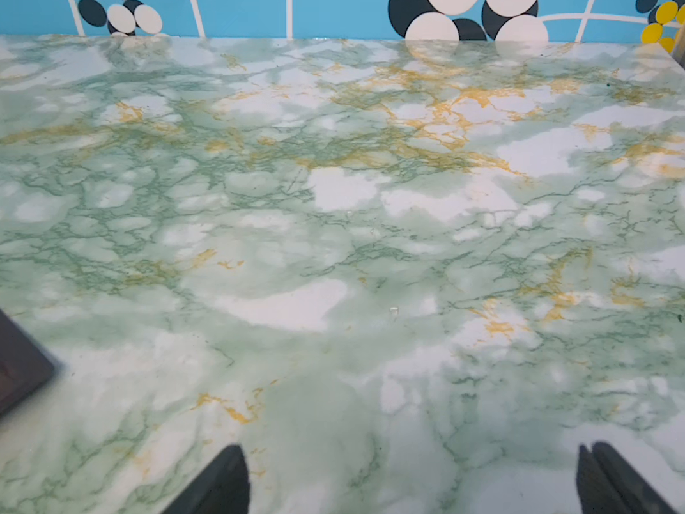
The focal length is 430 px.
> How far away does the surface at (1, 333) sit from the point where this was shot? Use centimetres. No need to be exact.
Roughly 23 centimetres
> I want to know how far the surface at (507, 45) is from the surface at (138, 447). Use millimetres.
Roughly 416 millimetres
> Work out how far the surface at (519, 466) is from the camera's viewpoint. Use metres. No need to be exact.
Roughly 0.16 metres
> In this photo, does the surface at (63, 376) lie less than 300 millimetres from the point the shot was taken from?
Yes
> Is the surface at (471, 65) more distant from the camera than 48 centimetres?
No
